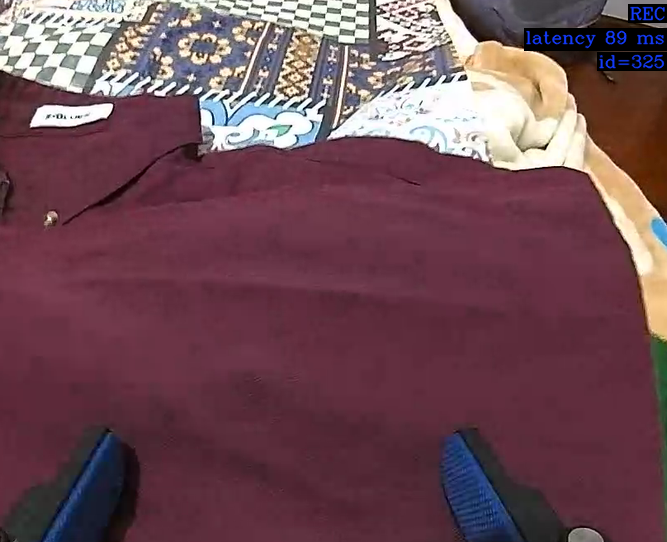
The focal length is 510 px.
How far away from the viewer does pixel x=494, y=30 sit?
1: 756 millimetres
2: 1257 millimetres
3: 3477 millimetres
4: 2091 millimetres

2

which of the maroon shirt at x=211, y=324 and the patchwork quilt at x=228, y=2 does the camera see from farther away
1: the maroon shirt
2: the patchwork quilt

2

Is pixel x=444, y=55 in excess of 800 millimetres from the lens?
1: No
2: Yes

1

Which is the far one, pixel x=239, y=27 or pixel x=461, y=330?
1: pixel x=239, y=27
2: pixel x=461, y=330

1

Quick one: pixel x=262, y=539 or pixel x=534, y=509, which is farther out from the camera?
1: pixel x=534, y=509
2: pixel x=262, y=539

2

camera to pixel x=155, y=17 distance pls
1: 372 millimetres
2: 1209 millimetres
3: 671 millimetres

1

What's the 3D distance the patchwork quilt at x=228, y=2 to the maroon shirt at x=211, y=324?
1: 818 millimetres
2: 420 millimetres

2

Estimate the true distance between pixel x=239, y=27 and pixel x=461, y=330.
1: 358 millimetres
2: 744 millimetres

1

